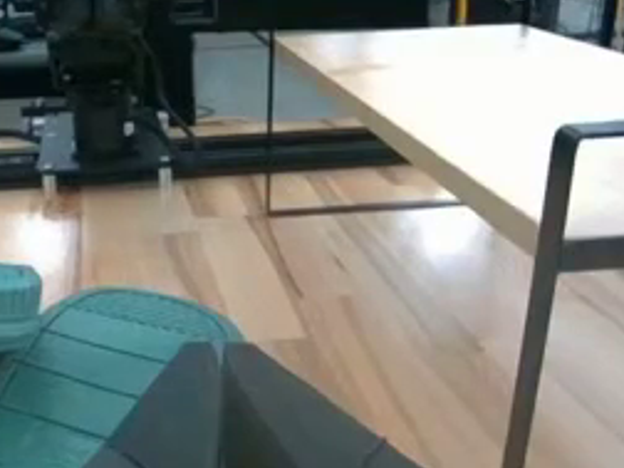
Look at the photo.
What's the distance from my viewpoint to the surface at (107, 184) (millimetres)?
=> 730 mm
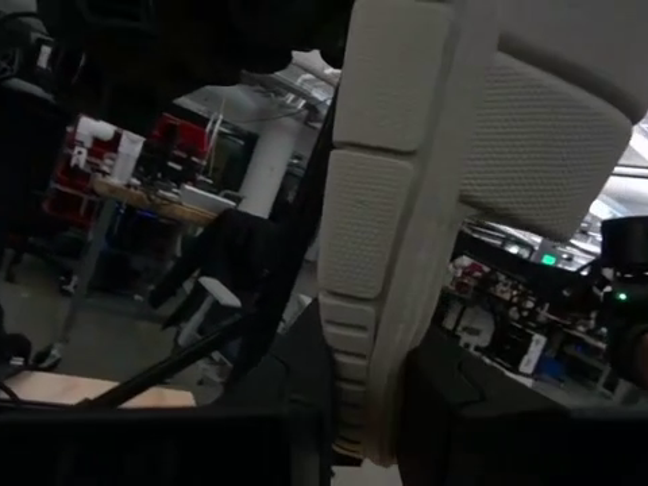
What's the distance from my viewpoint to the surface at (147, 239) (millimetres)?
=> 3432 mm
